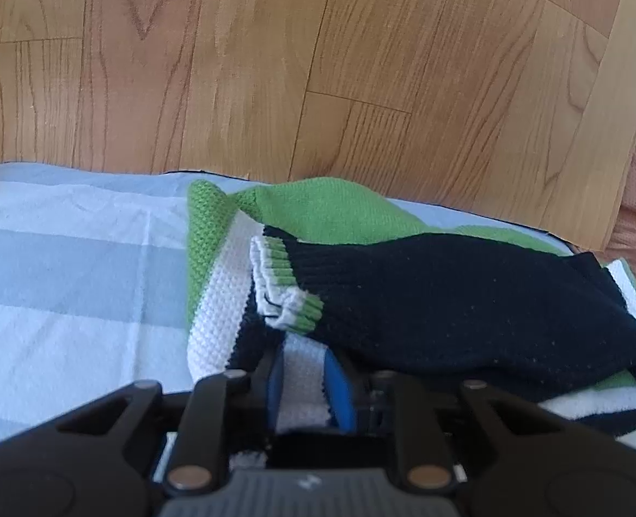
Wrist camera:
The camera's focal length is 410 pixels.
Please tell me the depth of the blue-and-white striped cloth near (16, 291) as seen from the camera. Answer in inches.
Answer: 6.2
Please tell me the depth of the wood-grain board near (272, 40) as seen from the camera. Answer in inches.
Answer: 10.0
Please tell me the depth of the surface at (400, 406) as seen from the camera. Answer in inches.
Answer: 3.3
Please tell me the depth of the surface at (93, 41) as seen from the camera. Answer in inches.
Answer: 8.9
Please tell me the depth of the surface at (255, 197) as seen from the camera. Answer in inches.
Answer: 9.3
